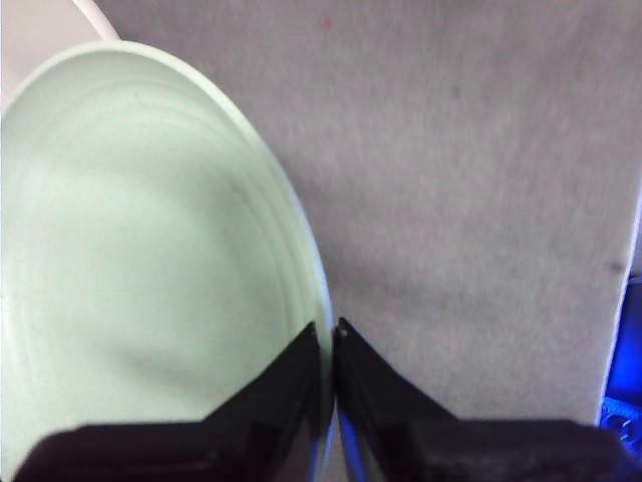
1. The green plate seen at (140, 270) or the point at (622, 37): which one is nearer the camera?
the green plate seen at (140, 270)
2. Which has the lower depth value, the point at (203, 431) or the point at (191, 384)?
the point at (203, 431)
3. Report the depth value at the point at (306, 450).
0.098 m
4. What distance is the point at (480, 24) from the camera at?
0.349 m
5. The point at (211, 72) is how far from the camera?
0.418 m
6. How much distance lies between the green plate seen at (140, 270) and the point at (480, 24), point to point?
0.311 m
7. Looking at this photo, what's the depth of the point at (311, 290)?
0.132 m
